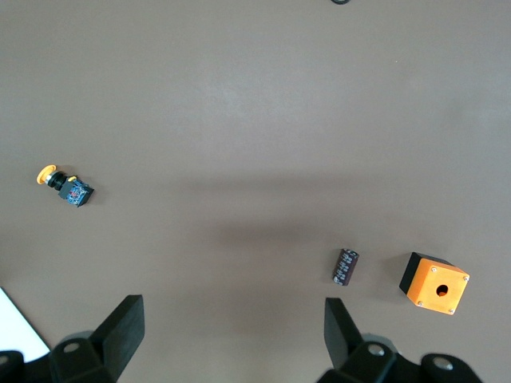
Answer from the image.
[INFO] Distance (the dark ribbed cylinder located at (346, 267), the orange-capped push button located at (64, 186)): 50.7 cm
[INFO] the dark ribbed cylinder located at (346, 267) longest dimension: 6.5 cm
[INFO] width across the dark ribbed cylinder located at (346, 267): 3.4 cm
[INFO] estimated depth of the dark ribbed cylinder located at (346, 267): 55.1 cm
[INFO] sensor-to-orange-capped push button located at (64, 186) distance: 51.9 cm
